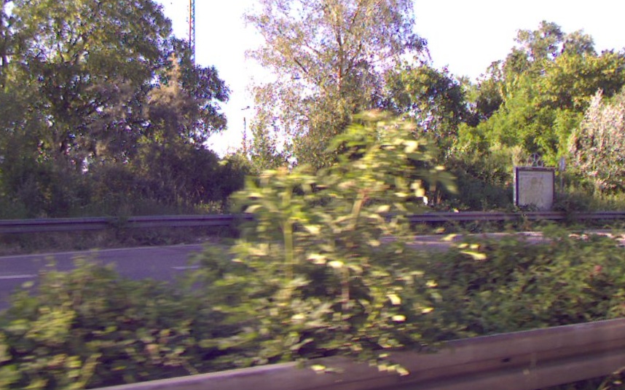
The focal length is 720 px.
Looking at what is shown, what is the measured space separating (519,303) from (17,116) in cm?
1834

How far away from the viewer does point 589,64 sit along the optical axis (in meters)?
52.5

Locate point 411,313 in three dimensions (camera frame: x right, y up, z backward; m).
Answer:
(0.43, -0.50, -3.27)

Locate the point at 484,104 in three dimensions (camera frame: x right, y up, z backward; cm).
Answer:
(1331, 694, -5855)

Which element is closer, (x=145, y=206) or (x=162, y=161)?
(x=145, y=206)

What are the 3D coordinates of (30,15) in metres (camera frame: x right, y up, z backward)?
(-13.38, 8.20, -32.62)

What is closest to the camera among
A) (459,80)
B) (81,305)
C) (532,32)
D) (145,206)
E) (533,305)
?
(533,305)

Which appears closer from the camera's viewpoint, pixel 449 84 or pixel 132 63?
pixel 132 63

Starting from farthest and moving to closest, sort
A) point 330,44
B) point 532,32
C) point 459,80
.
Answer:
point 532,32 → point 459,80 → point 330,44

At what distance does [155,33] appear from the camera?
39.3m

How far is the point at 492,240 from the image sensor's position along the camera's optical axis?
5052 mm

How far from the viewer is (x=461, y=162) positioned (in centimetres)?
3458

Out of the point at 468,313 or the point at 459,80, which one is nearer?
the point at 468,313

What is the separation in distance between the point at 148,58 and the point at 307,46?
1059cm

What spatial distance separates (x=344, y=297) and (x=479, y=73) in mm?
61671

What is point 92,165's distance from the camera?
71.6 feet

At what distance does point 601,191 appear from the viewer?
35080 millimetres

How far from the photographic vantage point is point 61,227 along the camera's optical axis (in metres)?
18.6

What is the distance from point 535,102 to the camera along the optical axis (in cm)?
5314

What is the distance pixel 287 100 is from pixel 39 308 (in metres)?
18.5

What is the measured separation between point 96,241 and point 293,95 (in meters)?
11.9

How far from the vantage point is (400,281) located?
3.13 m

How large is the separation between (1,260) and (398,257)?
39.9 ft
